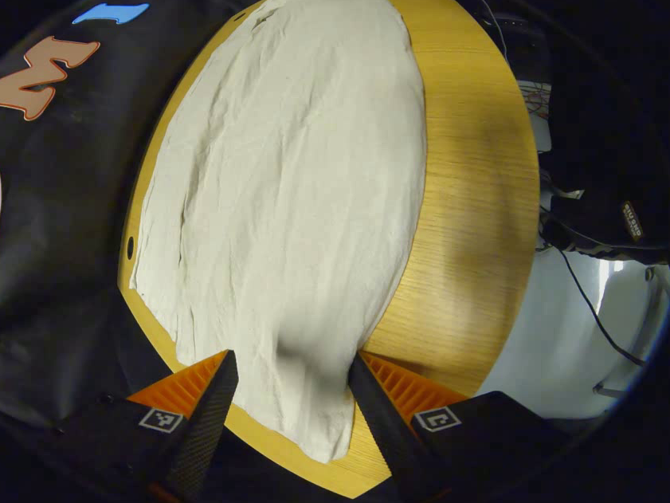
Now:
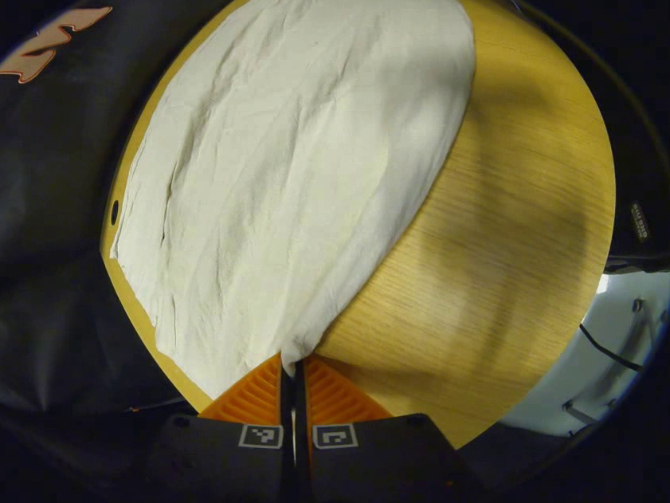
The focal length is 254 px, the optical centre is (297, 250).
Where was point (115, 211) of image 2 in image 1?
[131, 246]
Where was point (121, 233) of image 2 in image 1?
[138, 265]
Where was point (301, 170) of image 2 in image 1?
[291, 181]
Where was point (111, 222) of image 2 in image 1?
[127, 257]
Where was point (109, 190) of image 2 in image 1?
[123, 229]
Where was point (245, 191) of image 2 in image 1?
[249, 206]
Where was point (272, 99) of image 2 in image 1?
[262, 130]
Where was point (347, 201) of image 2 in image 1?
[328, 198]
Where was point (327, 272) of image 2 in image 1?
[321, 256]
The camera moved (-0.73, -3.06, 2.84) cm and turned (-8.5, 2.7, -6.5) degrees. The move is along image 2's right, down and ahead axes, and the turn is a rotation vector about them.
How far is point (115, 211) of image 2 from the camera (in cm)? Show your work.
Same point in image 1: (131, 246)
Lens distortion: too large to triangulate
Depth by eye: about 39.8 cm
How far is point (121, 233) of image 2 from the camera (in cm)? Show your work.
Same point in image 1: (138, 265)
Lens distortion: too large to triangulate
Depth by eye: about 34.5 cm
